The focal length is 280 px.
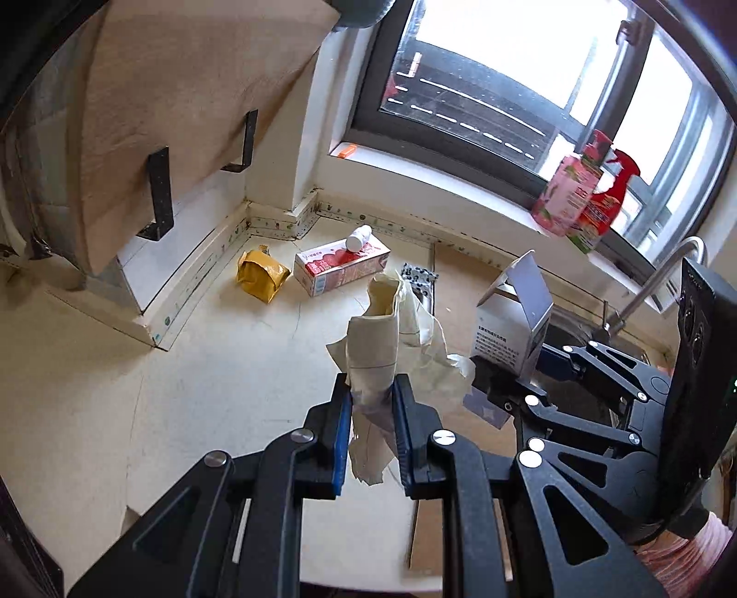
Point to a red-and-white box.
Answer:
[341,266]

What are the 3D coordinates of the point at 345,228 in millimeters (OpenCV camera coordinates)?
(-38, -148, 493)

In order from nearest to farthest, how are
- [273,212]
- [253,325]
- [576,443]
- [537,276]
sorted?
[576,443]
[537,276]
[253,325]
[273,212]

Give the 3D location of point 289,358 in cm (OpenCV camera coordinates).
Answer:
(-8.5, 5.2, 30.7)

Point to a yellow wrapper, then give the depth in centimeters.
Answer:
(260, 273), 33.5 centimeters

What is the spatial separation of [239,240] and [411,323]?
381 mm

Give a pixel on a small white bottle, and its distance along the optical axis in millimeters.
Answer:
(358, 237), 372 millimeters

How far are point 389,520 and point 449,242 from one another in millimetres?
470

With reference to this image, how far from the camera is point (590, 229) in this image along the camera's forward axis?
1.551ft

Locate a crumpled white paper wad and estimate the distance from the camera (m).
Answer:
(392, 330), 0.104 m

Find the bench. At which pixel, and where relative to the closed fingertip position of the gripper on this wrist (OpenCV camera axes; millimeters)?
(184, 391), offset (-190, 49, 116)

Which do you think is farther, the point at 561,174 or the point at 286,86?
the point at 561,174

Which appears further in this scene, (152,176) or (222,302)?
(222,302)

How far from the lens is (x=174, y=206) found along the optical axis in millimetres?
245

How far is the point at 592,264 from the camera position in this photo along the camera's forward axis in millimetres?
496

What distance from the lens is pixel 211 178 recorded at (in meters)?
0.297

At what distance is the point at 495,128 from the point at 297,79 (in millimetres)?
448

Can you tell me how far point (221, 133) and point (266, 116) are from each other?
0.333 ft

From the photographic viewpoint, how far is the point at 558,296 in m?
0.558

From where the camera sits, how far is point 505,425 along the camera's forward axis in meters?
0.305

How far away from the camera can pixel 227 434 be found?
234 mm

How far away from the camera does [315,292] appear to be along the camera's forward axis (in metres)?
0.368

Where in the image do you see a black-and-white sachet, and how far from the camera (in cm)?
[418, 278], 42.4 cm
